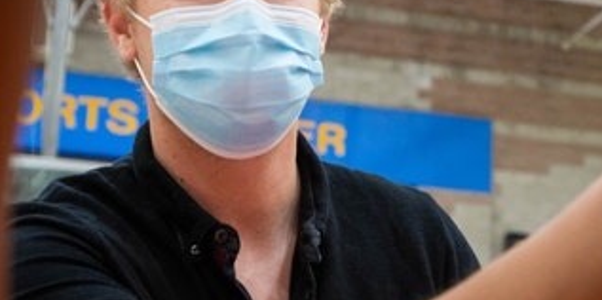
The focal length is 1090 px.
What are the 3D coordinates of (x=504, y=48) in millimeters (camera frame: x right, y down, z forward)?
(1642, -825, 8917)

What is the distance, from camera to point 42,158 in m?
3.38

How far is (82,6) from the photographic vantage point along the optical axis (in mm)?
7227

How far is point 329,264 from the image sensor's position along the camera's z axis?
4.54 feet

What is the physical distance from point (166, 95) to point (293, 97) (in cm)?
18

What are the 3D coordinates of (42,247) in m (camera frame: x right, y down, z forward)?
(-0.27, 0.10, 1.15)

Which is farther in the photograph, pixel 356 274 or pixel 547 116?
pixel 547 116

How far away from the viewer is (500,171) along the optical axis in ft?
28.2

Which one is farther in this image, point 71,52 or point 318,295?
point 71,52

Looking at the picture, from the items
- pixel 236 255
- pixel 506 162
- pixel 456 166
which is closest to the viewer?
pixel 236 255

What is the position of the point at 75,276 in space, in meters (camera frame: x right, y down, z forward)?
(-0.23, 0.13, 1.09)

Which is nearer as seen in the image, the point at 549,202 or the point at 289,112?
the point at 289,112

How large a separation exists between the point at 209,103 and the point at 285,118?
110 mm

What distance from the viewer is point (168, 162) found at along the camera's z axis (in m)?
1.47

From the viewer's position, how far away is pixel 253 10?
1.47 metres

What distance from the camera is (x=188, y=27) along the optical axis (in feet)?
4.85

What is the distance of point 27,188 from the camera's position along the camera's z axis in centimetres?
283

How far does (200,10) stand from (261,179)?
24cm

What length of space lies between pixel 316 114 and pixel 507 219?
2.27 meters

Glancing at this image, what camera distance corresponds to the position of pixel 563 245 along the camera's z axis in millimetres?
702

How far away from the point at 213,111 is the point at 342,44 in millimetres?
6939

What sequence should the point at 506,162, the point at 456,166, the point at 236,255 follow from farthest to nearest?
the point at 506,162 > the point at 456,166 > the point at 236,255

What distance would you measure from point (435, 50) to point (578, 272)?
320 inches
